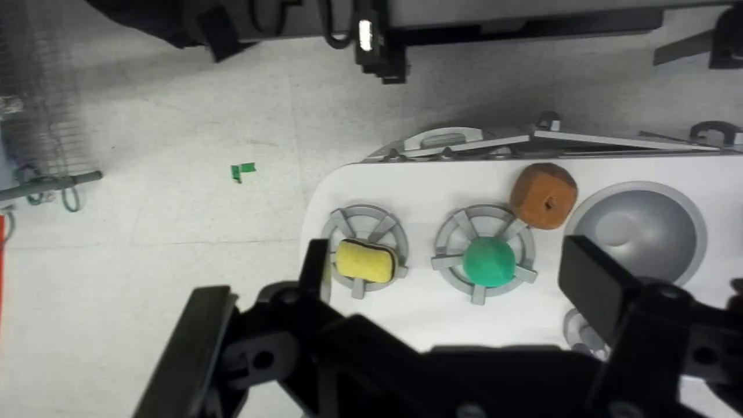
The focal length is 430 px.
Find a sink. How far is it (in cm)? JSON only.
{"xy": [649, 232], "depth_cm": 55.8}
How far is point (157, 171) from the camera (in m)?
1.288
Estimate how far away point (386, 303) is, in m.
0.663
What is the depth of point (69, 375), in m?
1.560
